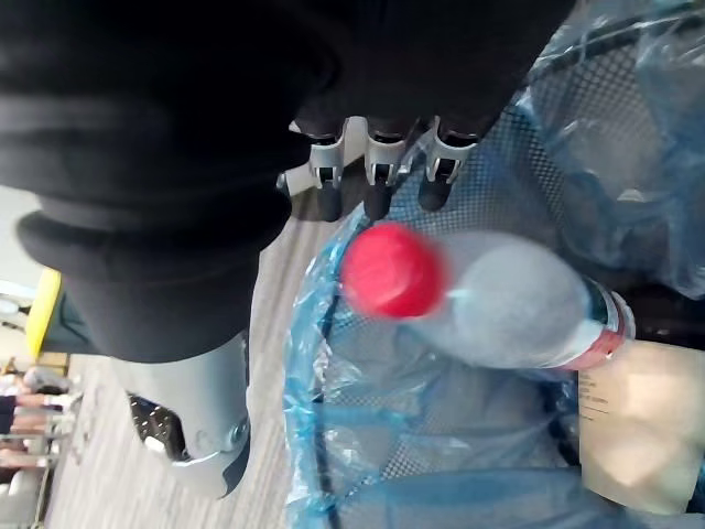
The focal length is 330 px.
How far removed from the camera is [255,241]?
0.215 feet

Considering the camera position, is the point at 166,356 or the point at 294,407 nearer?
the point at 166,356

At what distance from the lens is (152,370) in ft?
0.26

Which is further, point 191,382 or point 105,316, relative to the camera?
point 191,382

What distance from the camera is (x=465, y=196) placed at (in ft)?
0.67

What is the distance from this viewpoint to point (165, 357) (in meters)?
0.08

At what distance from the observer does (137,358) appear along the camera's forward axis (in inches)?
2.95

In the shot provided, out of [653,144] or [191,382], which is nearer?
[191,382]

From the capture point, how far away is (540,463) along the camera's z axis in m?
0.21

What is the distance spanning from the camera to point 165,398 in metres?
0.08

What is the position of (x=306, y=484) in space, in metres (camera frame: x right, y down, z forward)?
(-0.018, 0.102, 0.163)

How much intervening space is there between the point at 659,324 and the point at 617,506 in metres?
0.11

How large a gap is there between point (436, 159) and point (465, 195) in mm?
86

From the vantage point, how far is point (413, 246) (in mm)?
115

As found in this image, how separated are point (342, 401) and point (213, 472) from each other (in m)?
0.07

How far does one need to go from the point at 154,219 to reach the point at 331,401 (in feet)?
0.51

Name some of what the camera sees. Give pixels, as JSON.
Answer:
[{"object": "bottle", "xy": [518, 304]}]

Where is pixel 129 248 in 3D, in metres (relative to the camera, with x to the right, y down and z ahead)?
(-0.033, -0.004, 0.052)
